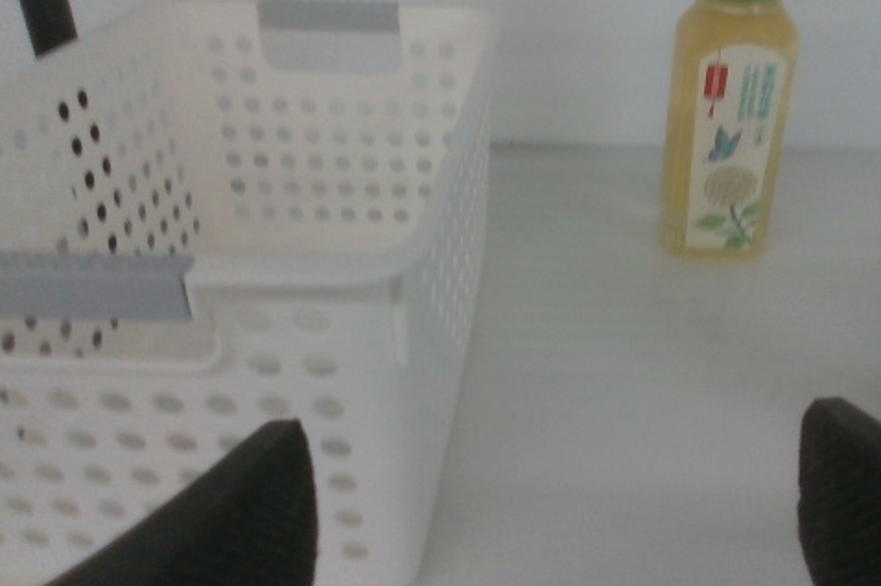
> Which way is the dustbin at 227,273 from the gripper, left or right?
Left.
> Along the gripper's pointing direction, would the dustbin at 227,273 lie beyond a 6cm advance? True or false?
True.
